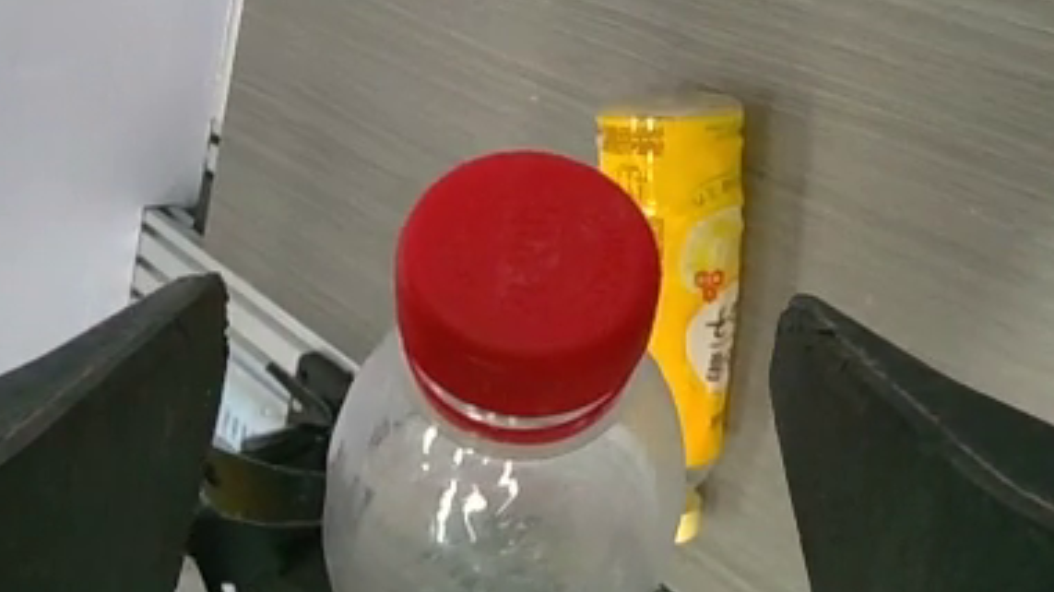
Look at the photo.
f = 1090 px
Q1. Compared with the yellow bottle, is the red cap at x=529, y=272 closer to the camera or farther from it? Return JSON.
A1. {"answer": "closer"}

Q2. From what you can see, is the red cap at x=529, y=272 narrow enough to fit between fingers opened to 0.02 meters? Return JSON.
A2. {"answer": false}

Q3. In the frame, which way do you look from the red cap at x=529, y=272 to find the yellow bottle: down or up? Return JSON.
A3. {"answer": "up"}

